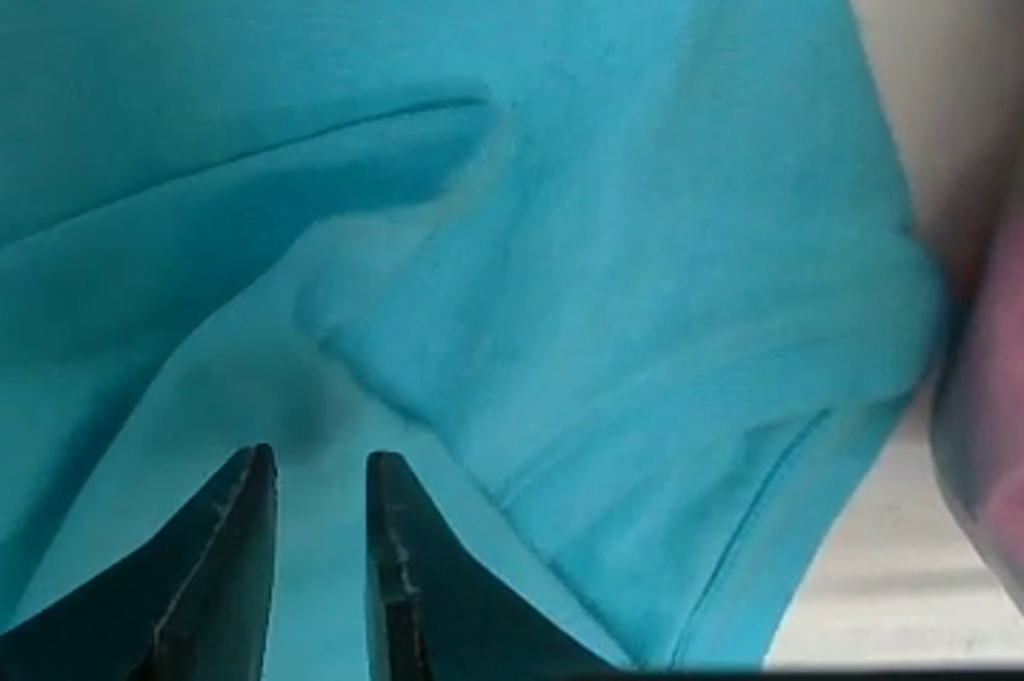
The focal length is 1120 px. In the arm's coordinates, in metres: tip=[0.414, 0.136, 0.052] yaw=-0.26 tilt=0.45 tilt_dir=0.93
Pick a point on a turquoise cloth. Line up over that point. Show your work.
Turquoise cloth: pixel (24, 78)
Where the gripper would land: (290, 370)
Offset right in the picture ≈ -0.035 m
Offset up in the picture ≈ 0.047 m
Picture right, in the arm's axes = (cos(yaw), sin(yaw)) = (cos(-0.26), sin(-0.26)) = (0.966, -0.257)
Picture up, in the arm's axes = (-sin(yaw), cos(yaw)) = (0.257, 0.966)
Move = offset right × picture right + offset up × picture up = -0.035 × (0.966, -0.257) + 0.047 × (0.257, 0.966) = (-0.022, 0.054) m
Target = tip + move = (0.414, 0.136) + (-0.022, 0.054) = (0.392, 0.190) m
Distance to move = √((-0.022)² + 0.054²) = 0.058 m
Lined up already (within 0.02 m)? 0.058 ≥ 0.02, so no
